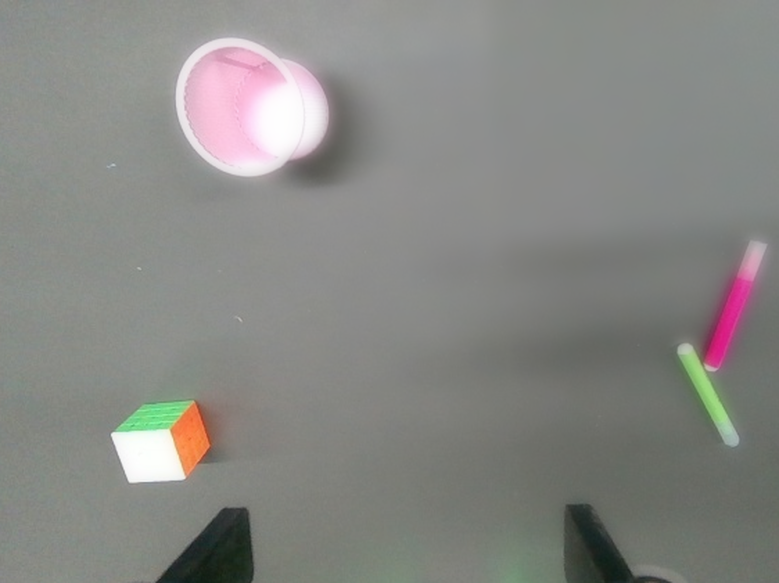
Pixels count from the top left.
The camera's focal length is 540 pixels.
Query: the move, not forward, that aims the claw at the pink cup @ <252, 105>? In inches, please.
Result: left by 6.1 in; up by 9.3 in
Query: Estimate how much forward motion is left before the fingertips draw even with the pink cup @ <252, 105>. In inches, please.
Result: 12.5 in
